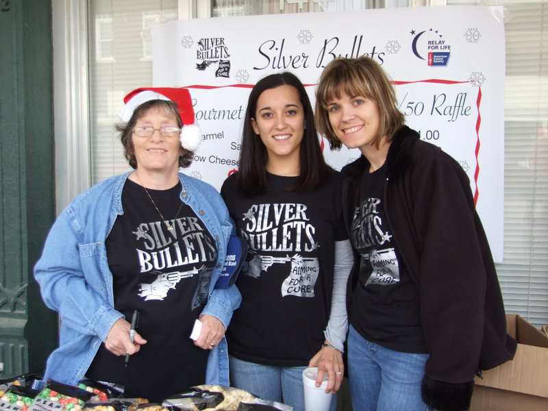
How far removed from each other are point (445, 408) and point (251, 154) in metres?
1.28

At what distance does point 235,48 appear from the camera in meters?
2.84

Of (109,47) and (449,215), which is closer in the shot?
(449,215)

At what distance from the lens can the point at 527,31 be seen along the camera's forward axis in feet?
8.80

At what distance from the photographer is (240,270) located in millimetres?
1844

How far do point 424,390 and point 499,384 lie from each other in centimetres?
47

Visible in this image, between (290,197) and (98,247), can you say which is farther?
(290,197)

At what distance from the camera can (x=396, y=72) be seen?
2.70 meters

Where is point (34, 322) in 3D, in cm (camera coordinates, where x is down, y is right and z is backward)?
(78, -160, -280)

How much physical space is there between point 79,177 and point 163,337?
203 centimetres

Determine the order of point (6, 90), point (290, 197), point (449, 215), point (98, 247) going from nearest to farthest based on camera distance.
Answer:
point (449, 215), point (98, 247), point (290, 197), point (6, 90)

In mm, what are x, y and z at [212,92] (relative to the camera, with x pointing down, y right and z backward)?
(-778, -424, -2891)

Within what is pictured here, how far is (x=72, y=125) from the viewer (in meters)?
3.13

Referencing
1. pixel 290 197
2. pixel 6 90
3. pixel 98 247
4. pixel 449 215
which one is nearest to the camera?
pixel 449 215

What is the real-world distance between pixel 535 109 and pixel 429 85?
710 mm

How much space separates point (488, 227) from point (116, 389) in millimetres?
2288

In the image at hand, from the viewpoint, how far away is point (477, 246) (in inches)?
49.8

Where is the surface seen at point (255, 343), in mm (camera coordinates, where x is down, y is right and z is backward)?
(582, -77, -1764)

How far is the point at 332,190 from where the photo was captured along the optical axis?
187 centimetres

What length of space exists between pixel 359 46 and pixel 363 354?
194cm

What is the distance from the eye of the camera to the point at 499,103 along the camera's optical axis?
8.52ft

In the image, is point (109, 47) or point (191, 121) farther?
point (109, 47)

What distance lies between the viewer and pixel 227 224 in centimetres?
182
